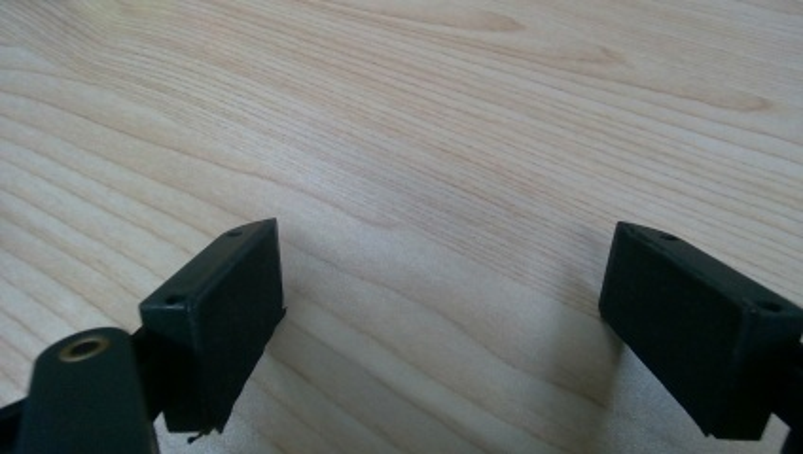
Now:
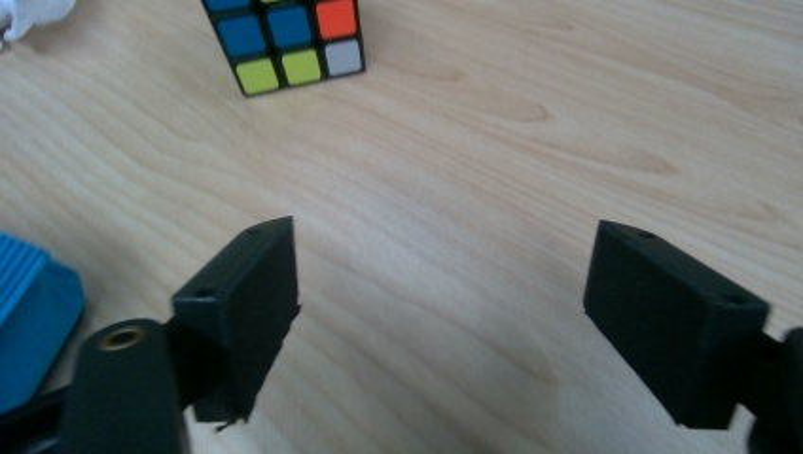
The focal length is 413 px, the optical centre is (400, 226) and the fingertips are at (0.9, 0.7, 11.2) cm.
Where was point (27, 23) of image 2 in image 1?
out of view
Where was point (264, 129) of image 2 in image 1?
[87, 27]
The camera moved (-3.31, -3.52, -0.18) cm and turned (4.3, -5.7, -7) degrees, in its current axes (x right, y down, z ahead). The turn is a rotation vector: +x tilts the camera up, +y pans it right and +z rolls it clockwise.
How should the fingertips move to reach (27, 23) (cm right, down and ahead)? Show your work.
Same point in image 1: out of view, so can't triangulate
Depth ≈ 20.2 cm
Right of the camera ≈ -18.4 cm
Down from the camera ≈ -10.0 cm
From the fingertips = (right, down, depth) - fingertips = (-18.4, -10.0, 20.2) - (0.9, 0.7, 11.2) = (-19.3, -10.7, 9.0) cm
Between the fingers? no
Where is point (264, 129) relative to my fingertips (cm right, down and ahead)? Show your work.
Same point in image 1: (87, 27)
Lens distortion: small
With the camera's turn undone = (87, 27) rotated by (-4.3, 5.7, 7) degrees = (178, 44)
Disparity in x = 178 - 264 = -86 px
Pixels from centre = 178 - 400 = -222 px
Depth = (focal length · move right - pixels from centre · move ahead) / disparity = (413 · (-3.31) - (-222) · (-0.18)) / (-86) = (-1367.03 - 39.96) / (-86) = -1406.99 / (-86) = 16.4 cm
Right of the camera = (x - centre x) · depth / focal length = (264 - 400) · 16.4 / 413 = -5.4 cm
Down from the camera = (y - centre y) · depth / focal length = (129 - 226) · 16.4 / 413 = -3.9 cm
From the fingertips = (right, down, depth) - fingertips = (-5.4, -3.9, 16.4) - (0.9, 0.7, 11.2) = (-6.3, -4.6, 5.2) cm
Between the fingers? no
